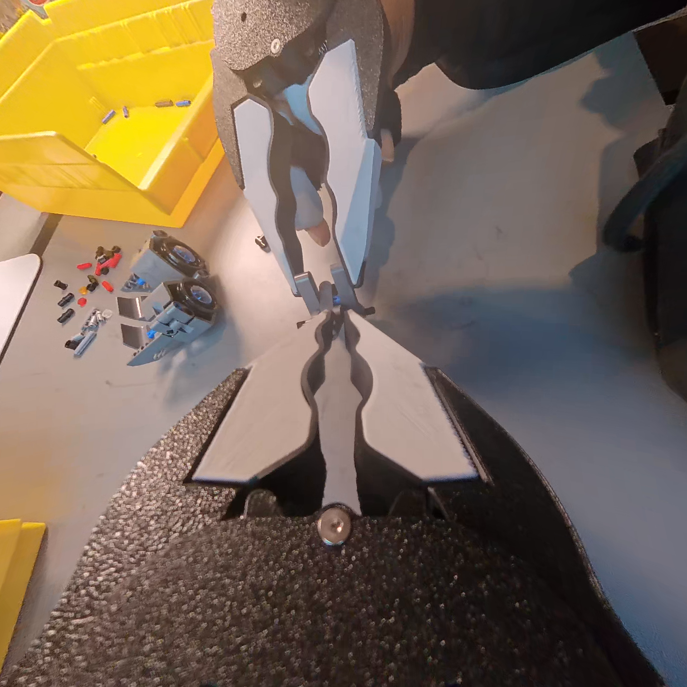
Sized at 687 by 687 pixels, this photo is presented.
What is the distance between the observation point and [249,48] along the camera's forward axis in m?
0.139

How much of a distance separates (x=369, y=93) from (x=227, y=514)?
0.158 meters

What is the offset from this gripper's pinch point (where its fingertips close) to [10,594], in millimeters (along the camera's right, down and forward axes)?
(-208, 171, 27)

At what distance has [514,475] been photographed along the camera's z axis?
65mm

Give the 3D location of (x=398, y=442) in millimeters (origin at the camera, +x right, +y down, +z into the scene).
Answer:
(14, 25, 72)

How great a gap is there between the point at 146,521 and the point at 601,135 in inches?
11.94

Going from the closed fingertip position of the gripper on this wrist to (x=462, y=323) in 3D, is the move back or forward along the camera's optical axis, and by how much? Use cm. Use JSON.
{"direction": "forward", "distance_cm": 2.2}

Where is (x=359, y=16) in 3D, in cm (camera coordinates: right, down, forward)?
(0.7, -13.5, 11.9)

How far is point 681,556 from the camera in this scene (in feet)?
0.380

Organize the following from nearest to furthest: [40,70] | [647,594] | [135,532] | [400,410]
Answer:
[135,532] < [400,410] < [647,594] < [40,70]

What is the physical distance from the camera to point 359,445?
3.23 inches

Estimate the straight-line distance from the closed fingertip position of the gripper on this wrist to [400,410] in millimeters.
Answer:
80

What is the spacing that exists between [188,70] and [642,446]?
1.688ft

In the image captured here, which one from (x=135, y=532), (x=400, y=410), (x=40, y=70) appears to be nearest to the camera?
(x=135, y=532)

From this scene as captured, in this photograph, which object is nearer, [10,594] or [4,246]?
[10,594]

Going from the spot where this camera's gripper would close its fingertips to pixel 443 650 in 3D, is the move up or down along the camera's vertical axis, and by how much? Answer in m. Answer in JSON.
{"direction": "down", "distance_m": 0.056}

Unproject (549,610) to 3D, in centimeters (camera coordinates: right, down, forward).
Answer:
(3.1, 4.0, 4.3)

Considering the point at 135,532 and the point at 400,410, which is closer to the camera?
the point at 135,532

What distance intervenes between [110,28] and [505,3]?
1.320ft

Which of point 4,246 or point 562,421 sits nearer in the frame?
point 562,421

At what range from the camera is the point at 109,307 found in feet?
0.892

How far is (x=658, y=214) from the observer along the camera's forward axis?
0.474 feet

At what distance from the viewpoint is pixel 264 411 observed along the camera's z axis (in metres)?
0.080

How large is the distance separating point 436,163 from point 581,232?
0.113 metres

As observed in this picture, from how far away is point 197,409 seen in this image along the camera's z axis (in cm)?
8.1

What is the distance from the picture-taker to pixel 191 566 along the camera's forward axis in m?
0.047

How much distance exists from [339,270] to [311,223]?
0.207 feet
